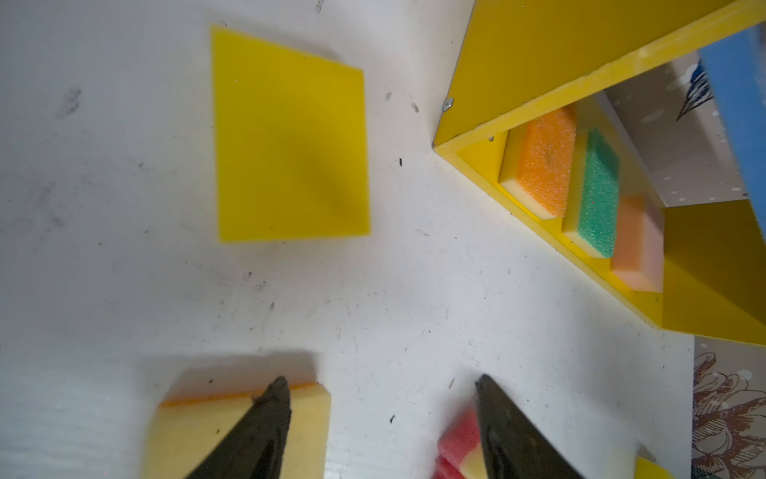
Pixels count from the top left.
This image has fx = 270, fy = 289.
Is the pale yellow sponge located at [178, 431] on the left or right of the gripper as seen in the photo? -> left
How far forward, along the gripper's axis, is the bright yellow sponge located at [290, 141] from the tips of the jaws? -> ~6.8 centimeters
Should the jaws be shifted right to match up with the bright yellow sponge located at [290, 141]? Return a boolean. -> false
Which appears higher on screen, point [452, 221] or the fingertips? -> point [452, 221]
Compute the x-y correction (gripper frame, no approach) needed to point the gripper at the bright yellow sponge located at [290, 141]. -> left: 4.0 centimeters; up: 6.8 centimeters
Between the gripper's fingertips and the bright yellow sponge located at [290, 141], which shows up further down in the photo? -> the gripper's fingertips
